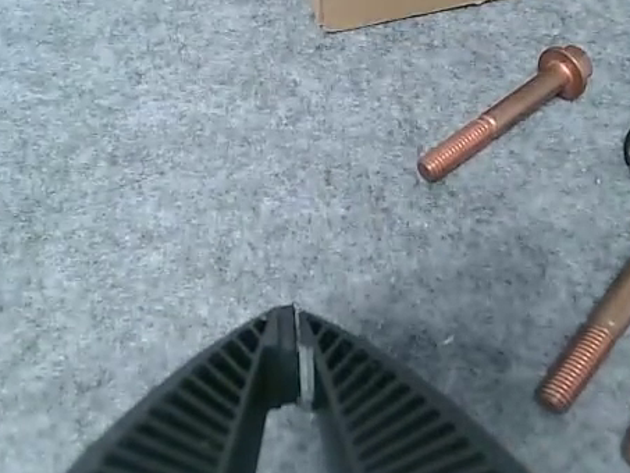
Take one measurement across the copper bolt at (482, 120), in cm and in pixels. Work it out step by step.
True size ≈ 7.1 cm
Edge pixels: (421, 157), (587, 58)
Size in the image = √((587 - 421)² + (157 - 58)²) = 193 px
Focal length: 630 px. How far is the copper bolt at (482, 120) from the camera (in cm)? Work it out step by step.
Depth = focal length × true size / size in the image = 630 × 7.1 / 193 = 23.2 cm
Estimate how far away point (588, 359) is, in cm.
17.7
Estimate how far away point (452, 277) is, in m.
0.197
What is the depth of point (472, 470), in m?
0.085
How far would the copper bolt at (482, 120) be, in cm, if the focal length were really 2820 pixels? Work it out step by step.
Depth = focal length × true size / size in the image = 2820 × 7.1 / 193 = 103.7 cm
